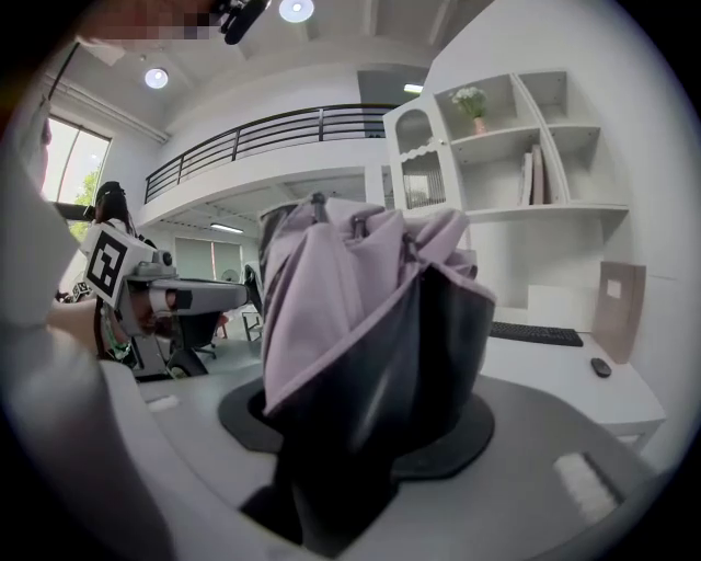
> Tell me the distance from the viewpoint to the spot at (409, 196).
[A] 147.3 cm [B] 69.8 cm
[B] 69.8 cm
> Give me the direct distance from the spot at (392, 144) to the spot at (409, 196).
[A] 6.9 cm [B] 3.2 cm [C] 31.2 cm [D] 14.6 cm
[C] 31.2 cm
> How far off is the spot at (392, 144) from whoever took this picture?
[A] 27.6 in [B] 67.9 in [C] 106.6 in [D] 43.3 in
[A] 27.6 in
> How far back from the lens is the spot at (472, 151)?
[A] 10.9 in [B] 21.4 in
[B] 21.4 in
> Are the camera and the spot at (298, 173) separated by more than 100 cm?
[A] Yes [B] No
[A] Yes
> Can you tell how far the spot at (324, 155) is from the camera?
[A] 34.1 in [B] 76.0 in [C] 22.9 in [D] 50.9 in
[B] 76.0 in
